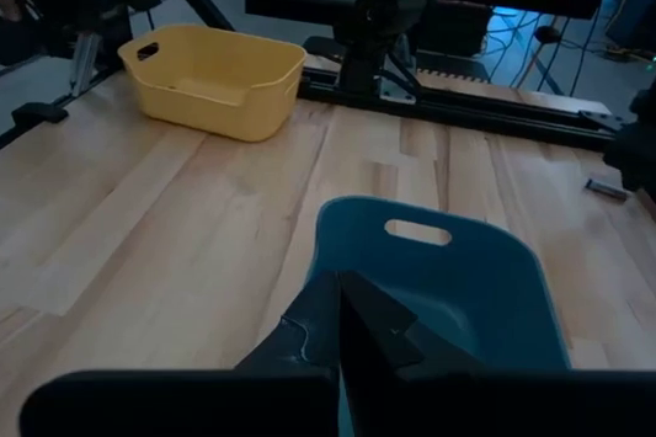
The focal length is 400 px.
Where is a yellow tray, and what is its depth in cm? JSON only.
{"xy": [218, 78], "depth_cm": 55.7}
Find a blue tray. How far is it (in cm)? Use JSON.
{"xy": [469, 282], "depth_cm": 29.5}
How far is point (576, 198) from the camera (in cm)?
44.4
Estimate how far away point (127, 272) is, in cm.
31.7
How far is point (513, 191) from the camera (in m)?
0.45
